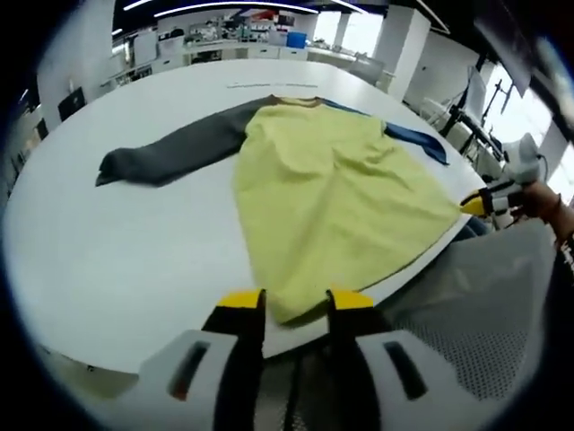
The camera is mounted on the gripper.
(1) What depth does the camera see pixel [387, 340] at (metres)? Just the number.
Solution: 0.055
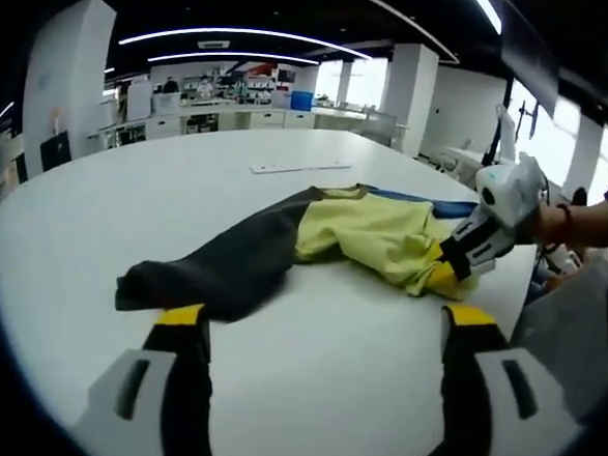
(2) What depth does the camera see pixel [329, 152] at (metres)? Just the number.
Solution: 0.754
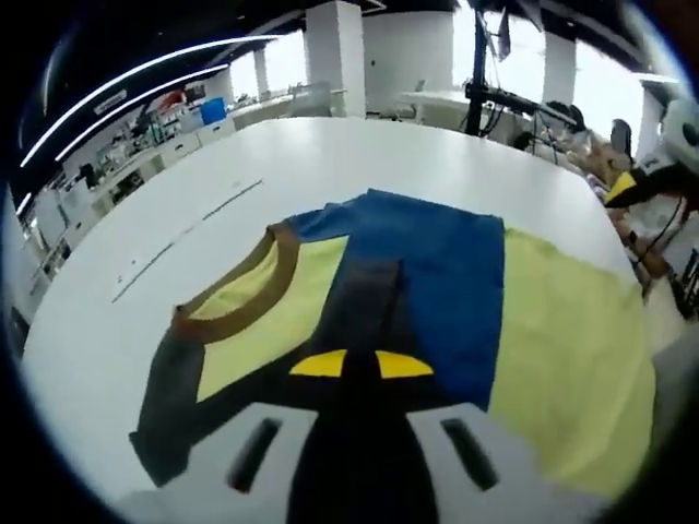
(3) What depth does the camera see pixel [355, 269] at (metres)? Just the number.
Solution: 0.172
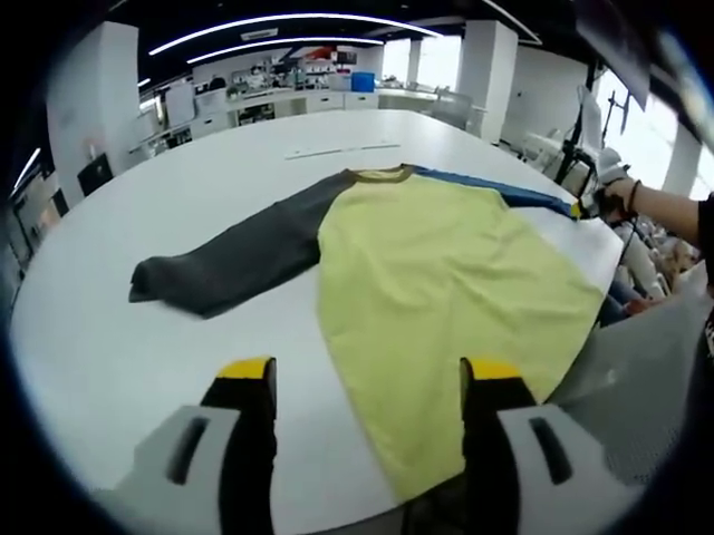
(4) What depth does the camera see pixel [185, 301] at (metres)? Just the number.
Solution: 0.192
